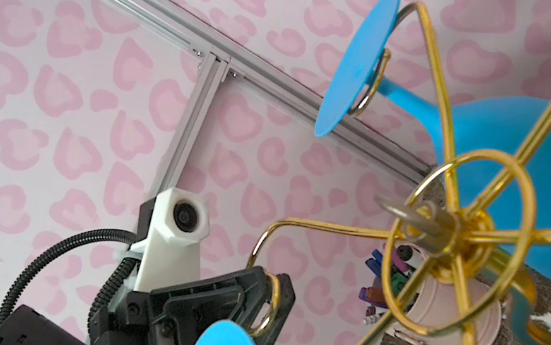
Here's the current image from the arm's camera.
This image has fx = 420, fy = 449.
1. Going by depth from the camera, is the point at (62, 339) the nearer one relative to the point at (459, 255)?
No
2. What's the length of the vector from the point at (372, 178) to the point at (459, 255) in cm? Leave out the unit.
63.9
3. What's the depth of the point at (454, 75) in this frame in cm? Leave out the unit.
54.6
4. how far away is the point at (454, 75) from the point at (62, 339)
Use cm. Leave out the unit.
50.3
